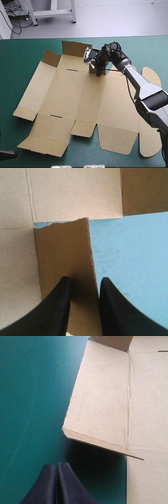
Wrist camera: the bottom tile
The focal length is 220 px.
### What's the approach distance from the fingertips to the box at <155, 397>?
26.6 centimetres more.

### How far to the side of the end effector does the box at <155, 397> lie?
Maybe 17.1 centimetres right.

